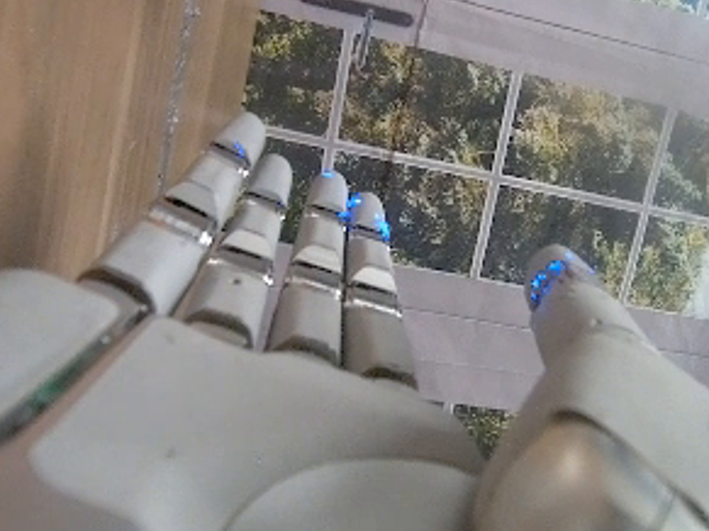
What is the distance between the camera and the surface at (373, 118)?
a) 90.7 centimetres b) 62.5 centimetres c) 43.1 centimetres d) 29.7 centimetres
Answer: b)
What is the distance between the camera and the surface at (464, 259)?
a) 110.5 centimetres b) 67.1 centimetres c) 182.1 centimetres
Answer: b)
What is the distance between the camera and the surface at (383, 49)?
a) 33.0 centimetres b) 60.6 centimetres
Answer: b)
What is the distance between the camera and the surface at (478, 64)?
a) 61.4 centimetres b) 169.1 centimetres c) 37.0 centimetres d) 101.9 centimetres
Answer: a)
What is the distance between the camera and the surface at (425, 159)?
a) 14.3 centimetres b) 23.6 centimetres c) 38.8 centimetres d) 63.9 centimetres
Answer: d)
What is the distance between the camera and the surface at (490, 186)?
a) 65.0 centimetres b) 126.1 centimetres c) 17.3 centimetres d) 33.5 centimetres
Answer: a)
